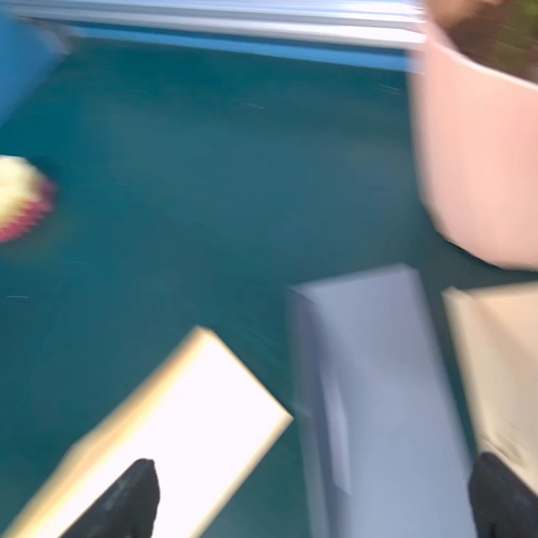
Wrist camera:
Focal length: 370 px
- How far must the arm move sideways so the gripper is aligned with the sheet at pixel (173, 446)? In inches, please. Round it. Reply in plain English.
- I need to move sideways to line up with the sheet at pixel (173, 446), and the move is 4in left.
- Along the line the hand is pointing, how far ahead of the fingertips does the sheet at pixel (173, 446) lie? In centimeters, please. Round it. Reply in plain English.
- Only counting the approach direction, the sheet at pixel (173, 446) is forward of the fingertip plane by 15cm.
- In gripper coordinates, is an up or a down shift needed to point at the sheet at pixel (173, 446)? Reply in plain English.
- To aim directly at the sheet at pixel (173, 446), the end effector must shift, in its own frame, down.
